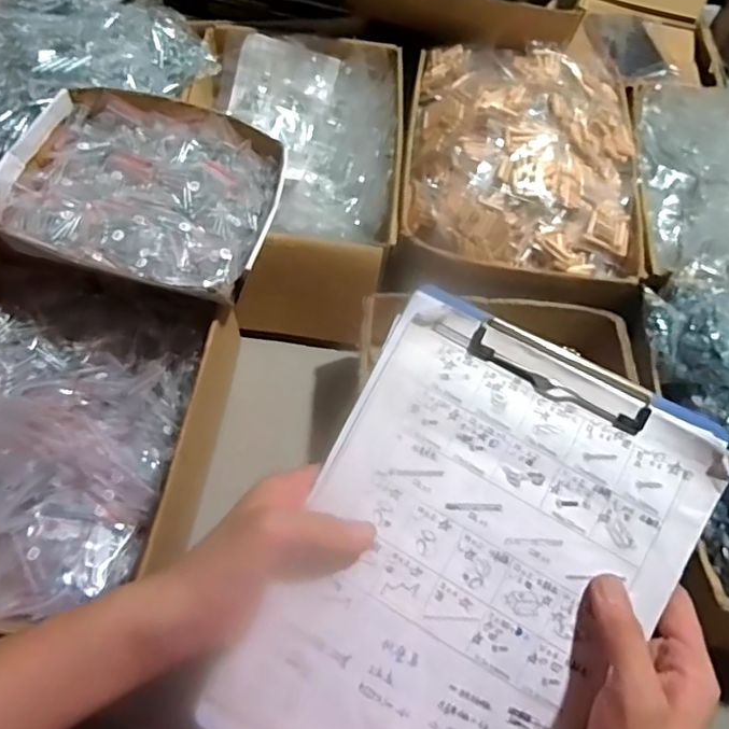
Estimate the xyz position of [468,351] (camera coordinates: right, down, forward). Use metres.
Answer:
(0.068, -0.011, 0.393)

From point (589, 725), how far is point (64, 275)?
0.569 m

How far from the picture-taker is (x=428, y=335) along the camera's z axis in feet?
1.297

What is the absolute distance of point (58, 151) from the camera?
0.553 meters

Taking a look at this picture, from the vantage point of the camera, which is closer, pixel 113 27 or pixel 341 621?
pixel 341 621

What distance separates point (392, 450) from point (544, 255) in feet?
1.063

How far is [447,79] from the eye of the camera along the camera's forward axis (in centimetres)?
69.4

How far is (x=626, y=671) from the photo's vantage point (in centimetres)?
33.6

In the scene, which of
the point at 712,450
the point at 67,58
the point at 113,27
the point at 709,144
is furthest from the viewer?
the point at 709,144

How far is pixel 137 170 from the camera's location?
558mm

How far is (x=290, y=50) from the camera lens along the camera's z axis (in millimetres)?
709

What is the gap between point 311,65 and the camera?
71.6cm

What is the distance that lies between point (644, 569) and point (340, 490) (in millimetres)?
188

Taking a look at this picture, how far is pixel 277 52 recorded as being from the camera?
0.710 m

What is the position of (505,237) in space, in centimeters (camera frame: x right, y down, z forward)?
(14.4, -13.4, 60.8)

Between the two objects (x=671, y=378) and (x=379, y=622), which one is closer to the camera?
(x=379, y=622)

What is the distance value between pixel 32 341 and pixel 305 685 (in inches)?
15.90

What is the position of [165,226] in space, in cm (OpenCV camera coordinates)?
(-18.0, -12.7, 52.6)

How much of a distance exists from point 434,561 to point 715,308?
0.358 m

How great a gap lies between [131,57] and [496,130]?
40.3 cm

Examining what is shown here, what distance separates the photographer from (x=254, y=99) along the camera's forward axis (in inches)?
28.53

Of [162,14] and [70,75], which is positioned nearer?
[70,75]

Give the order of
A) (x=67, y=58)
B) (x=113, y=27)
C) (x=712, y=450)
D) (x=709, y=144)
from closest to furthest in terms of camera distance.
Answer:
1. (x=712, y=450)
2. (x=67, y=58)
3. (x=113, y=27)
4. (x=709, y=144)
